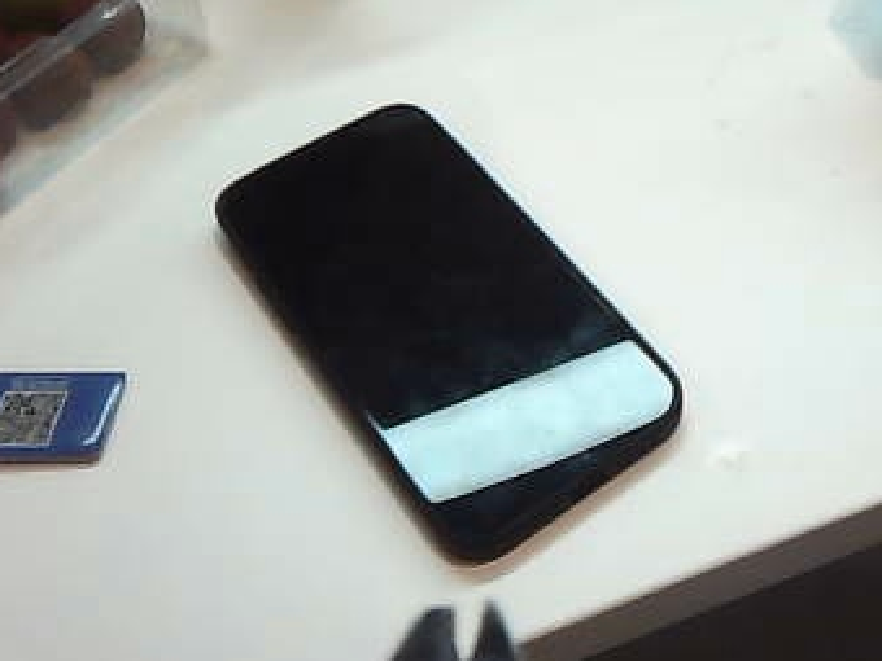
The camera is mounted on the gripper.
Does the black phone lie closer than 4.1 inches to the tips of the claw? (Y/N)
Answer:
N
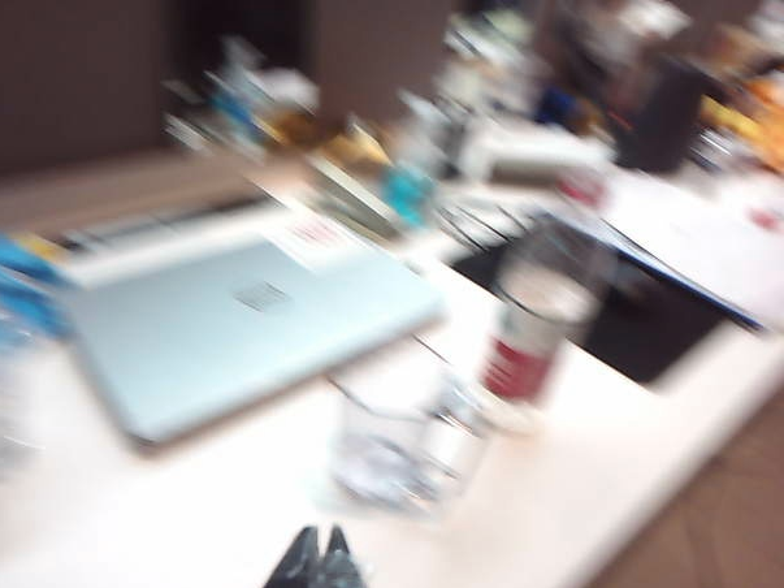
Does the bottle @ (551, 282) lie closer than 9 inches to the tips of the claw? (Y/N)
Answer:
N
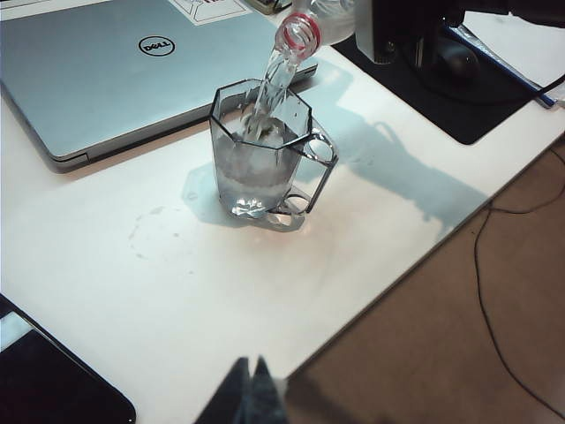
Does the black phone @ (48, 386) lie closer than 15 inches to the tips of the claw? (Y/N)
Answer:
Y
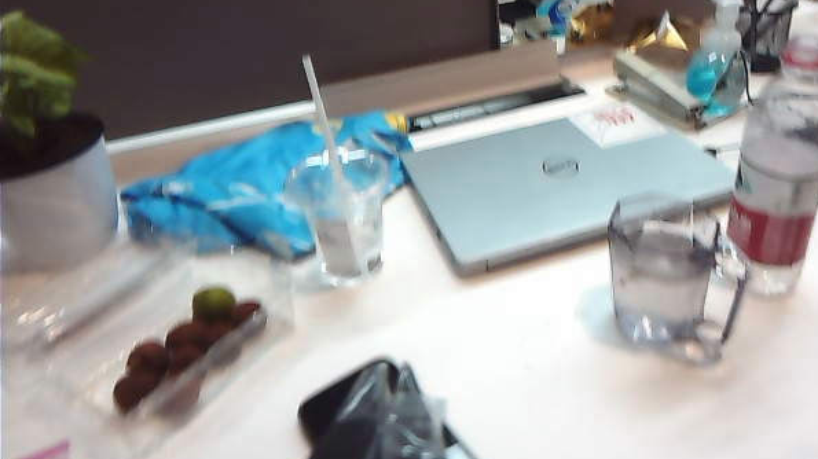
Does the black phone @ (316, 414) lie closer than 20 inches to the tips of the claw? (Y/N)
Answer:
Y
